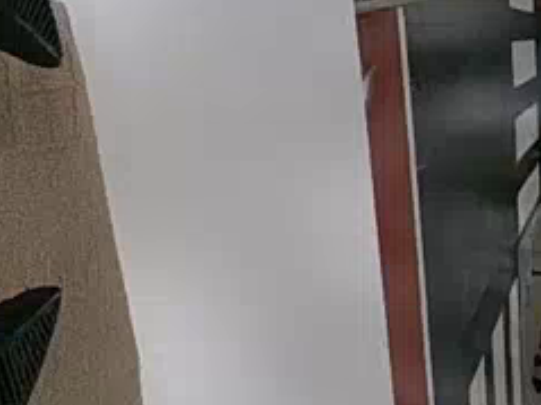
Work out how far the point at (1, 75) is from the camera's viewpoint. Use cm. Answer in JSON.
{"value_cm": 22.2}
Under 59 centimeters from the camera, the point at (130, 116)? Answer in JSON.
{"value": true}
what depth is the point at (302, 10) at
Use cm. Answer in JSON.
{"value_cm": 45.9}
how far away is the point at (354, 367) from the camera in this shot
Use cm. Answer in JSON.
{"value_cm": 57.8}
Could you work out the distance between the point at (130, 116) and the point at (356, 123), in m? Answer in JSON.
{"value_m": 0.324}
